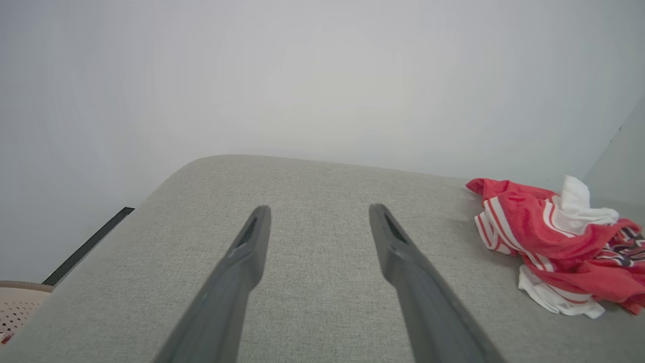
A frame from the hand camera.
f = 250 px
**Estimate depth: the point at (213, 350). Give it in inches. Answer in a sentence.**
I'd say 2.2 inches.

**Distance between the point at (536, 121) and the point at (209, 293) please
Give it in inches. Answer in a sentence.**
My estimate is 30.5 inches.

**How far do you reckon the point at (363, 149) is from the point at (213, 350) in inches? Answer in a sentence.**
I'd say 23.5 inches.

**Please estimate how far the point at (177, 108) lies from the point at (516, 133). Give it in inches. Tell me briefly.**
32.7 inches

**Can you tell me whether the point at (209, 293) or the point at (536, 121) is closer to the camera? Answer in a sentence.**
That would be the point at (209, 293).

**distance camera the point at (363, 149)
Give it in inches. Tell me briefly.**
Close to 24.7 inches.

**The point at (531, 161) — depth in inches? Tell me briefly.**
Maybe 25.2 inches.

**What is the distance between the camera and the point at (177, 108) in inches? Answer in a sentence.**
I'd say 23.3 inches.

